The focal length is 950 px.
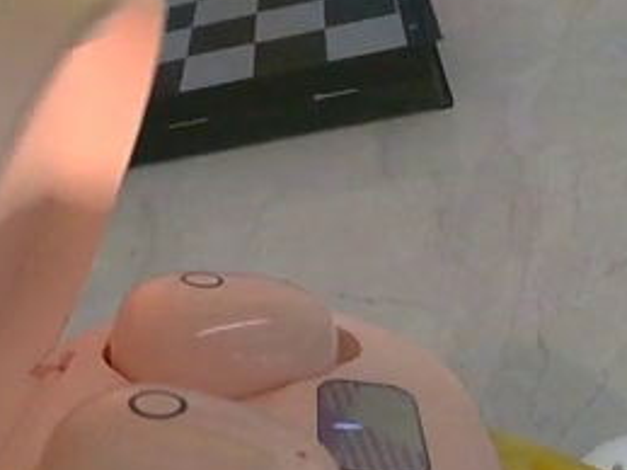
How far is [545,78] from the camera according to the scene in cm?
50.6

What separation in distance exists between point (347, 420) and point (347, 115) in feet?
1.413

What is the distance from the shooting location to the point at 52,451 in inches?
2.59

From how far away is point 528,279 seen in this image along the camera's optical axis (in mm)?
388

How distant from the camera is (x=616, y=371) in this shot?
0.343 metres

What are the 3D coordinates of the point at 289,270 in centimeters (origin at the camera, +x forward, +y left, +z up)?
(42.3, 1.1, -1.5)

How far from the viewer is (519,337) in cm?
36.4

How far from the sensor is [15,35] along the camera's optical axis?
52 mm

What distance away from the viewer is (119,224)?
0.481 m

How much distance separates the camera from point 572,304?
0.372 m

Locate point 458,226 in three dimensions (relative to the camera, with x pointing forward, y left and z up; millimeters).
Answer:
(424, -63, 5)

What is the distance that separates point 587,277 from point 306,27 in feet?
0.721

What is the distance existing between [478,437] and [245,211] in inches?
15.48

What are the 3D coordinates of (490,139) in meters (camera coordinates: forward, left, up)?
(0.471, -0.085, 0.048)

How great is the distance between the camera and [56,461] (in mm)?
65
